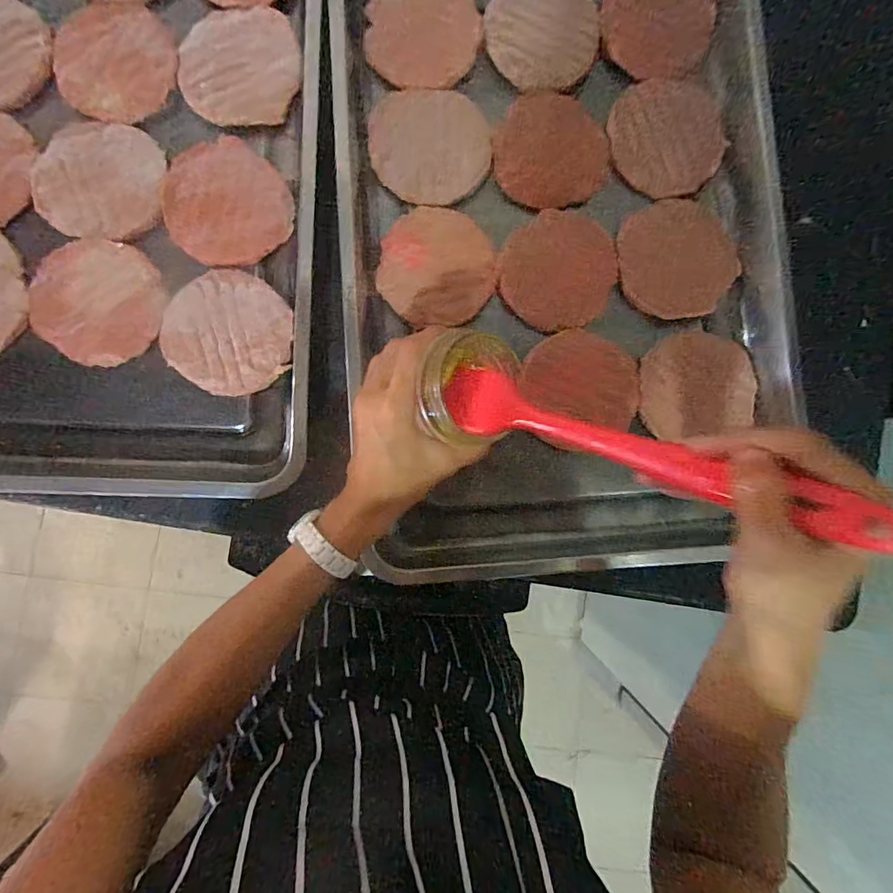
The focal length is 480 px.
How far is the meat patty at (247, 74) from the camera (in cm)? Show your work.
Edges: (177, 69), (301, 68)
Actual span ≈ 11.5 cm
Span in pixels = √((301 - 177)² + (69 - 68)²) = 124 px
Depth = focal length × actual span / span in pixels = 480 × 11.5 / 124 = 44.5 cm
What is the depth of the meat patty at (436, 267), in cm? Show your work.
Edges: (375, 272), (496, 272)
Actual span ≈ 11.3 cm
Span in pixels = 496 - 375 = 121 px
Depth = focal length × actual span / span in pixels = 480 × 11.3 / 121 = 44.8 cm
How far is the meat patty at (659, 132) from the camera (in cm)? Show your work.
Edges: (608, 139), (726, 139)
Actual span ≈ 11.4 cm
Span in pixels = 726 - 608 = 118 px
Depth = focal length × actual span / span in pixels = 480 × 11.4 / 118 = 46.4 cm
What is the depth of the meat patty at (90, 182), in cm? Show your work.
Edges: (30, 176), (165, 176)
Actual span ≈ 12.3 cm
Span in pixels = 165 - 30 = 135 px
Depth = focal length × actual span / span in pixels = 480 × 12.3 / 135 = 43.7 cm
